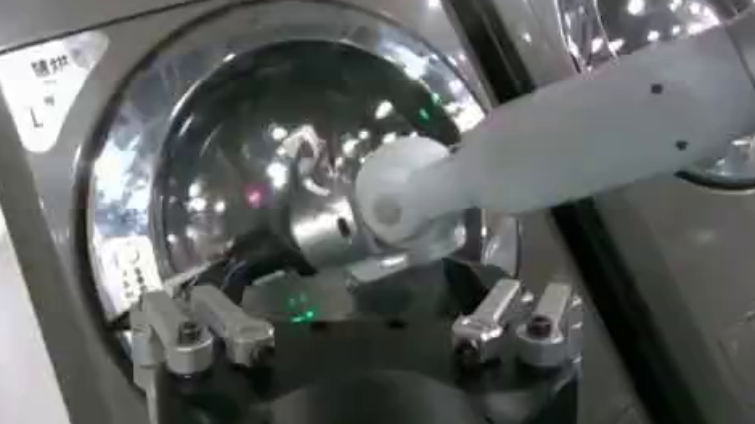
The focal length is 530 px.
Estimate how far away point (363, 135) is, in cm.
74.4
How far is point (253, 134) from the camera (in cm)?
69.1
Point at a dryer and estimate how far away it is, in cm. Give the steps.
Pixel: (199, 50)
Endpoints: (5, 213), (473, 63)
Span in pixels = √((473 - 5)² + (213 - 63)²) = 491 px
True span ≈ 68.2 cm
Distance = focal length · true span / span in pixels = 530 · 68.2 / 491 = 73.6 cm
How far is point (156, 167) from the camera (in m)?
0.609
